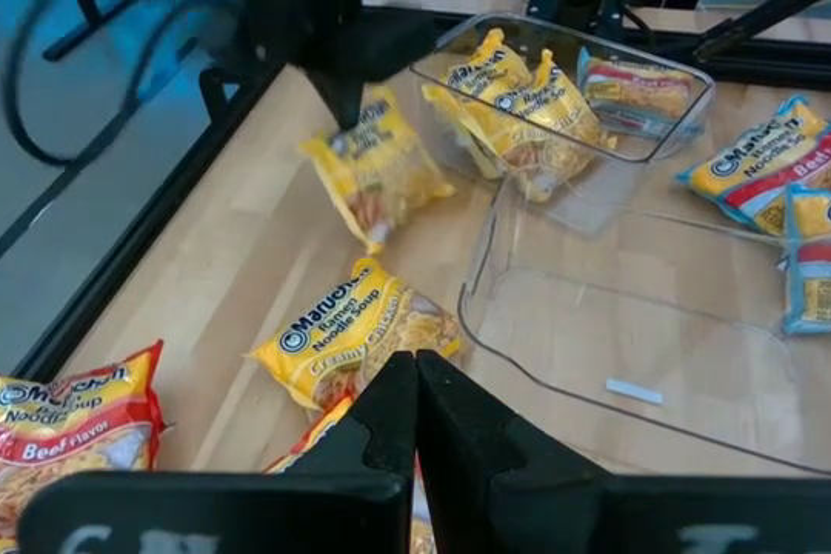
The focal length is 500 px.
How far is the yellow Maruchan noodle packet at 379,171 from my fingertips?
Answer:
approximately 35.1 centimeters
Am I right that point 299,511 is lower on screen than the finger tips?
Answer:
yes
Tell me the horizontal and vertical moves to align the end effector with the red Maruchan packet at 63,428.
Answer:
left by 20.9 centimeters; down by 14.6 centimeters
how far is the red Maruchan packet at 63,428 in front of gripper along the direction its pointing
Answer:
approximately 17.6 centimeters
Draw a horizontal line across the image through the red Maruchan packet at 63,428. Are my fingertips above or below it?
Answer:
above
